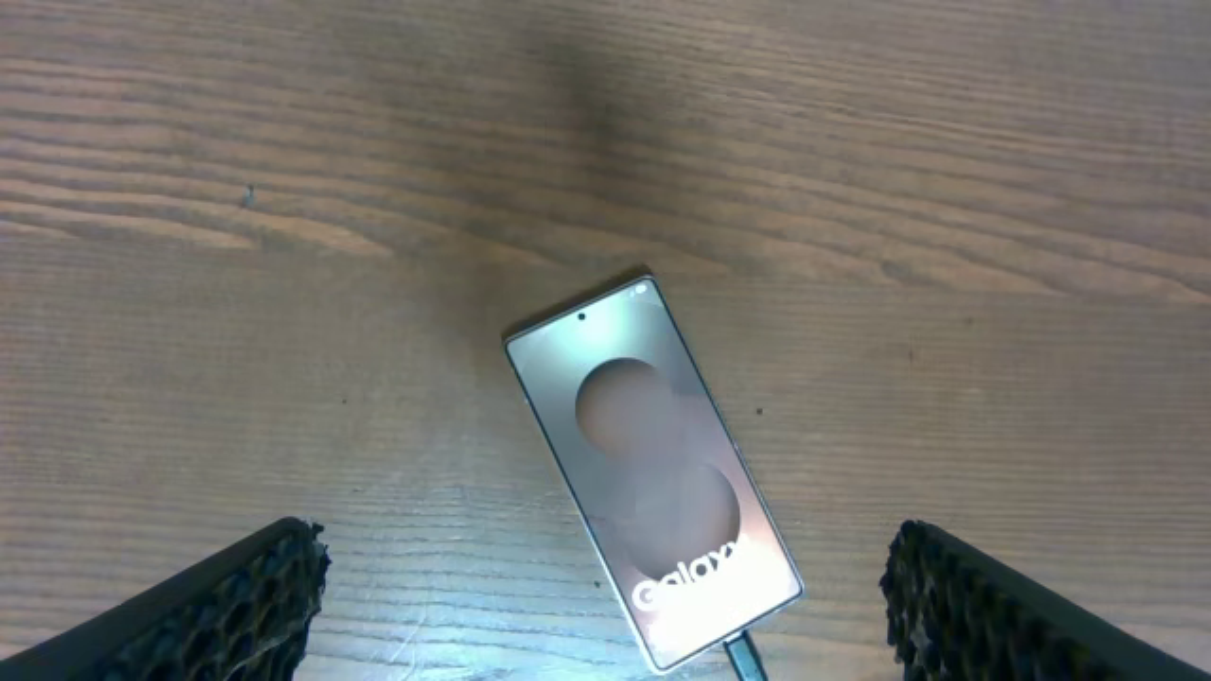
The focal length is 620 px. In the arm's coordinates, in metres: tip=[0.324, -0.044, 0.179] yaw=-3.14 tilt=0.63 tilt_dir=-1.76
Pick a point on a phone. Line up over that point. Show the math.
Phone: at (684, 532)
Where the gripper would land: (548, 482)
Offset right in the image ≈ 0.060 m
Offset up in the image ≈ -0.021 m
Image right, in the arm's axes = (cos(yaw), sin(yaw)) = (cos(-3.14), sin(-3.14)) = (-1.000, -0.002)
Image up, in the arm's axes = (-sin(yaw), cos(yaw)) = (0.002, -1.000)
Move = offset right * image right + offset up * image up = 0.060 * (-1.000, -0.002) + (-0.021) * (0.002, -1.000) = (-0.060, 0.021) m
New position = tip + move = (0.324, -0.044) + (-0.060, 0.021) = (0.264, -0.023) m
Distance to move = sqrt((-0.060)^2 + 0.021^2) = 0.064 m
Already lined up (within 0.02 m)? 0.064 >= 0.02, so no
